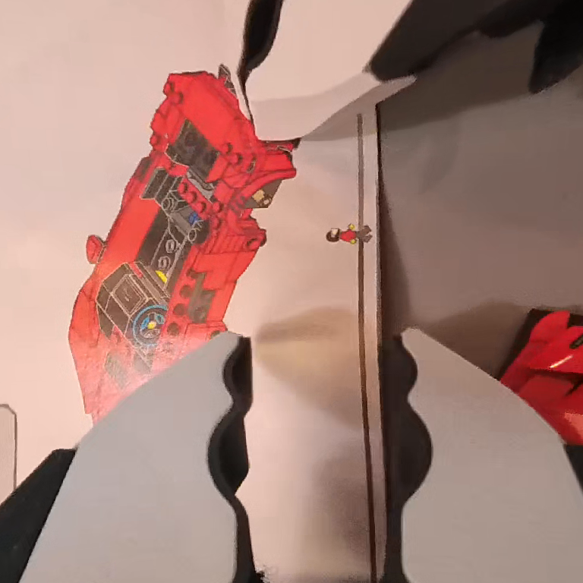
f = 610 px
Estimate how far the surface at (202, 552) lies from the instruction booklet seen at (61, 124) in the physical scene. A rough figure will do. Around 6 inches
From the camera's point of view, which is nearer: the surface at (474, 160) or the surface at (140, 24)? The surface at (474, 160)
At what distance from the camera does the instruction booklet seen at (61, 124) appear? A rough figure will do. Around 7 inches
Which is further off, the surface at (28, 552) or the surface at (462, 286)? The surface at (462, 286)
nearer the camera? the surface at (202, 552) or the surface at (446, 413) The surface at (202, 552)
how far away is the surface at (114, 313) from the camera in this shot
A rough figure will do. Around 7 inches
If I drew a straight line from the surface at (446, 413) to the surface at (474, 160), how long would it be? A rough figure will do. Around 3 inches
